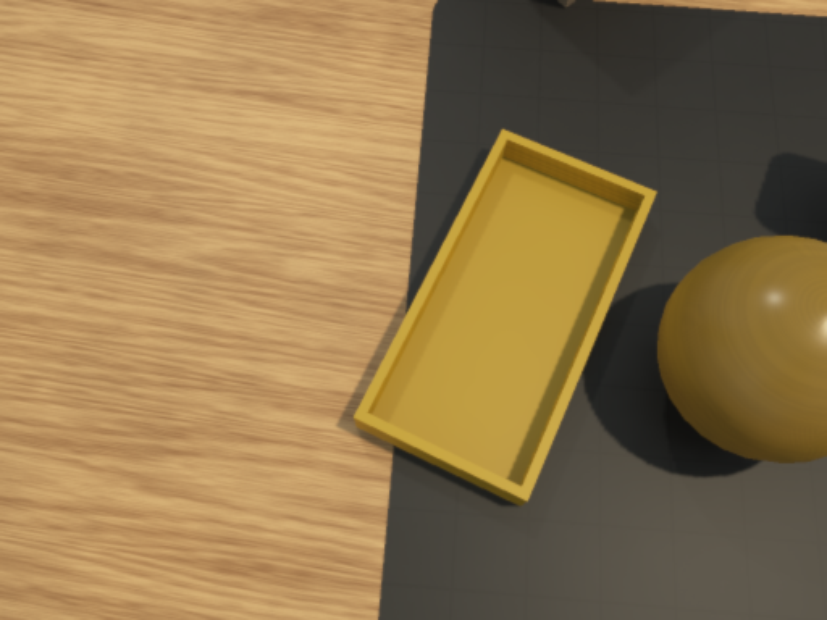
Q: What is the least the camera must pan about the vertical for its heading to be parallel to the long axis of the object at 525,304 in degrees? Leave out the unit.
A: 25
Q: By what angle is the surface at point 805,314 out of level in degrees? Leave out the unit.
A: 10
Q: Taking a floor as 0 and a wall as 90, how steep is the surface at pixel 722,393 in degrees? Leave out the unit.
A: 63
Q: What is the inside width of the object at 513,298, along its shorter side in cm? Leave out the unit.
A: 5.7
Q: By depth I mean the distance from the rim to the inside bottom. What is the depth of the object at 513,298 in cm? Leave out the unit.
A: 1.2
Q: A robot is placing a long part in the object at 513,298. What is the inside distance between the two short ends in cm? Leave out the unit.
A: 12.0
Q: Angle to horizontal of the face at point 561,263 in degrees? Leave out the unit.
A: 0
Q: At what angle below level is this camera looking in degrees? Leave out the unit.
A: 69
